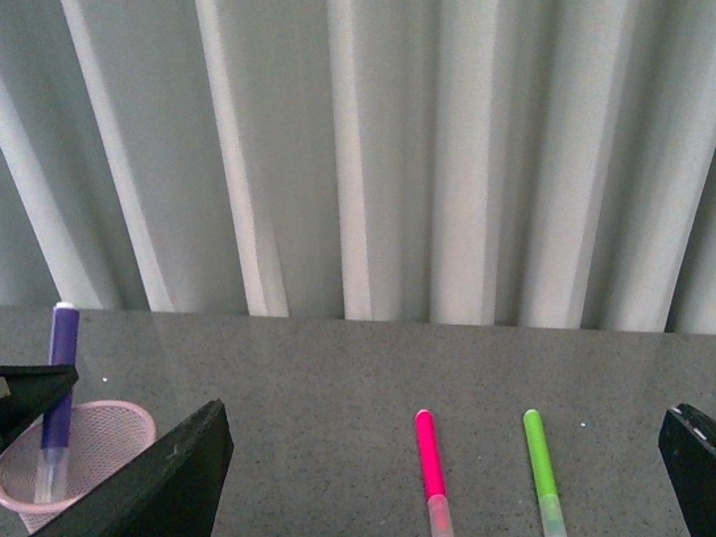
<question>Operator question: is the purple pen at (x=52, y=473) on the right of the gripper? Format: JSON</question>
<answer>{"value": false}</answer>
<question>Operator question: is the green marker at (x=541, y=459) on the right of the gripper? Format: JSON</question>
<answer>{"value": true}</answer>
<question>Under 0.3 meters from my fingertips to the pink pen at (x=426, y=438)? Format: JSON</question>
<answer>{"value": false}</answer>
